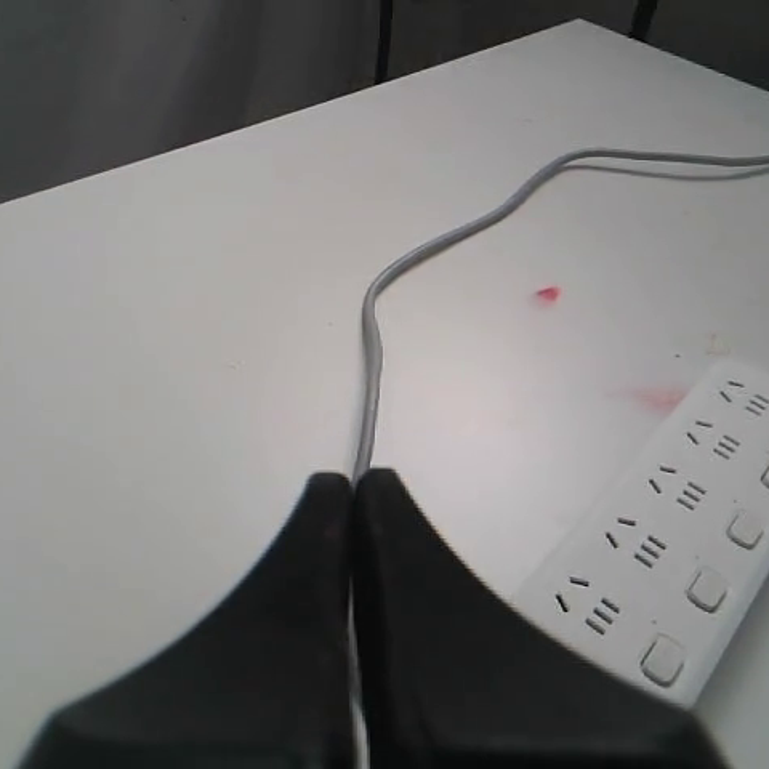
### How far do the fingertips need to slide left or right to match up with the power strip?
Just about 15.3 cm right.

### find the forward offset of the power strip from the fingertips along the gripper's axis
18.7 cm ahead.

